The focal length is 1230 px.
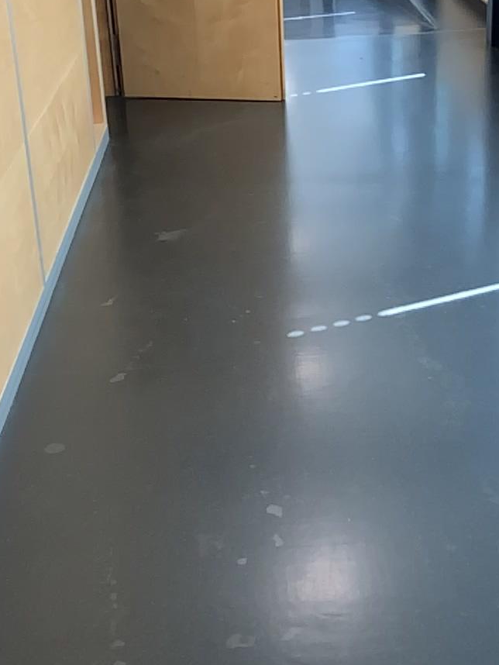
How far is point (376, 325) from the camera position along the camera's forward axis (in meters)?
3.82

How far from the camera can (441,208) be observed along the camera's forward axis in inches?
189

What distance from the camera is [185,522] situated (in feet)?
9.37

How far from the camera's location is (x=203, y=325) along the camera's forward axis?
3.90 meters

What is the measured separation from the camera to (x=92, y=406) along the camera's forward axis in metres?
3.41

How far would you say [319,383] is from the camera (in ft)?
11.4

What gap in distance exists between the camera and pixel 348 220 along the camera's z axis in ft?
15.5

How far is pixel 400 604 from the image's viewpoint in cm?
254

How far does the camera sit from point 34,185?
3.97 meters
